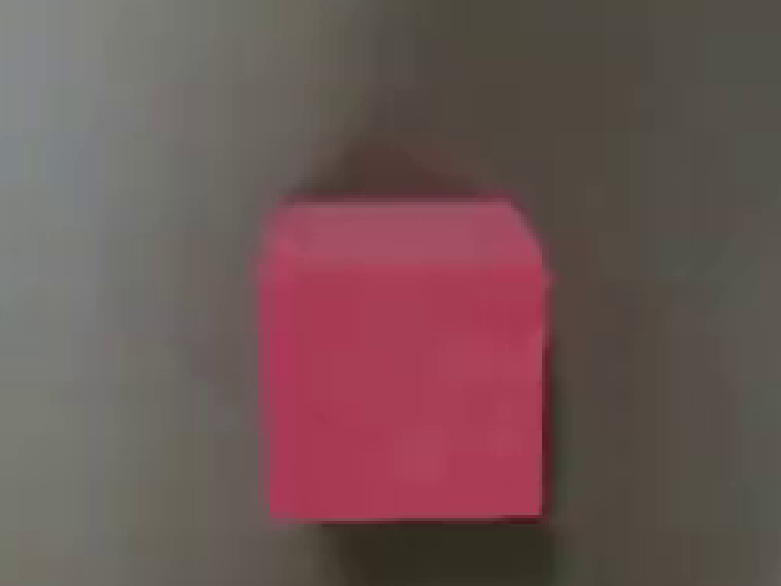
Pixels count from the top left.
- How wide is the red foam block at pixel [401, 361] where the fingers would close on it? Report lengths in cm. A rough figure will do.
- roughly 6 centimetres
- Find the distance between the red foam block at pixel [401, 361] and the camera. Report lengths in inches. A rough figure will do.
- roughly 10 inches
